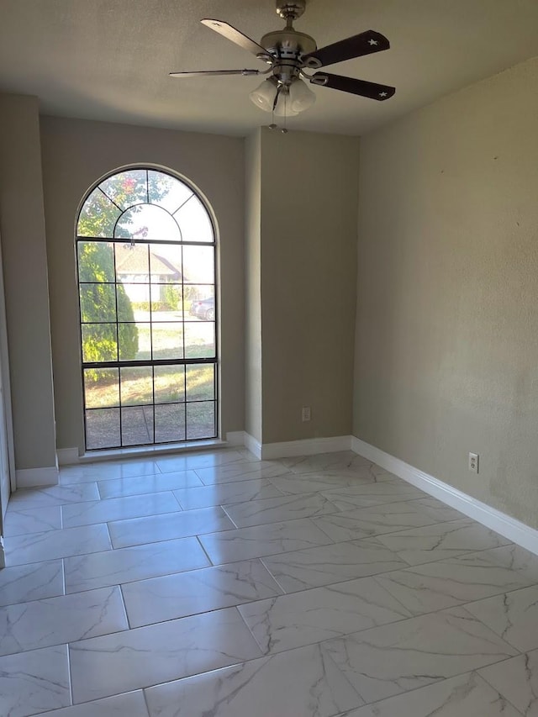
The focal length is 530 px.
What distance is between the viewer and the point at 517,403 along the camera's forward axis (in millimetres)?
2910

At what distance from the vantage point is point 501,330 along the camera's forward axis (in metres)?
2.98

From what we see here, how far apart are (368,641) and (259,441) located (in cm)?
228

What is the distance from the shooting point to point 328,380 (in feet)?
14.6

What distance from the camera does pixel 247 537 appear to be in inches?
117

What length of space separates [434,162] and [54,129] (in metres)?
2.66

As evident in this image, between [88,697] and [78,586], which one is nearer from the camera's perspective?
[88,697]

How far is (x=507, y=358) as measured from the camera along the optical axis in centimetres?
295

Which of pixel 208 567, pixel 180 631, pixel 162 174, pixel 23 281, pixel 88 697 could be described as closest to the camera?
pixel 88 697

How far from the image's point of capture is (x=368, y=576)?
2615 millimetres

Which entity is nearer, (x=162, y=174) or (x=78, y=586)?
(x=78, y=586)

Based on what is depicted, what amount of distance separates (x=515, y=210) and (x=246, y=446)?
278 cm

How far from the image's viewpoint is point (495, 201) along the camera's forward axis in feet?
9.80

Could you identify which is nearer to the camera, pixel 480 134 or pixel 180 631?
pixel 180 631

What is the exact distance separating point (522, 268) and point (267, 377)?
6.75 ft

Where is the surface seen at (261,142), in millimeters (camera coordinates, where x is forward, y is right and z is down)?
(4000, -54, -1619)

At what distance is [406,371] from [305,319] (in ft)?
3.06

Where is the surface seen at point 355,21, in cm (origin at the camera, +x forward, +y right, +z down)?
(235, 38, -148)

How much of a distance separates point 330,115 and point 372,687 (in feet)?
11.0

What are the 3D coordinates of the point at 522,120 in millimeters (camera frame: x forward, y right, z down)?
(2789, 1324, -1243)

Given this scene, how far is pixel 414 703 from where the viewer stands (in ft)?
6.02

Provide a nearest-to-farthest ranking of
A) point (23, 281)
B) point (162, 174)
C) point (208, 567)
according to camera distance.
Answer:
point (208, 567), point (23, 281), point (162, 174)

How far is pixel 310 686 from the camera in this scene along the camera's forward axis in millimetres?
1902
